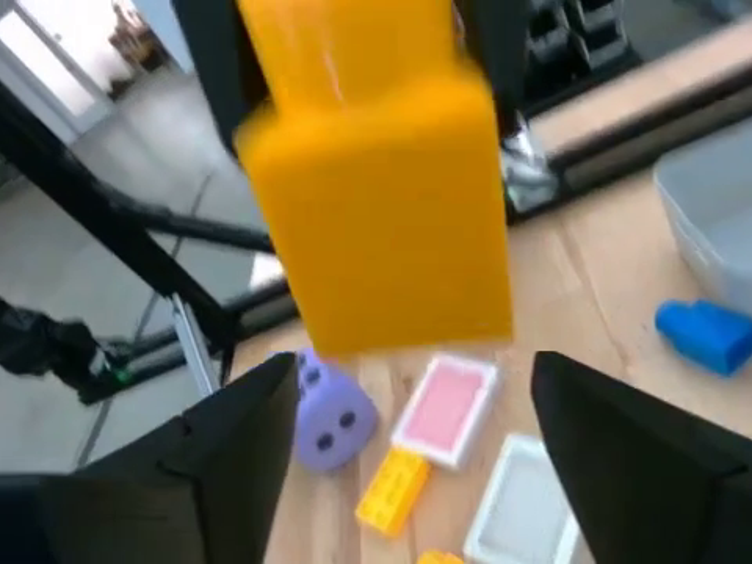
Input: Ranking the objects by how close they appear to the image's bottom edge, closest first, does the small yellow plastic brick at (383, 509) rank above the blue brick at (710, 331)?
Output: Yes.
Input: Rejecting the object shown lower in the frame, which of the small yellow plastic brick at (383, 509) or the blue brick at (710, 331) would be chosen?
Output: The blue brick.
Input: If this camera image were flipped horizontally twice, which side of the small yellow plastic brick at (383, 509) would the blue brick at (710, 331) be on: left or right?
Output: Right.
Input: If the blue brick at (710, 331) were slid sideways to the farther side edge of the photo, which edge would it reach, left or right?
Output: Left.
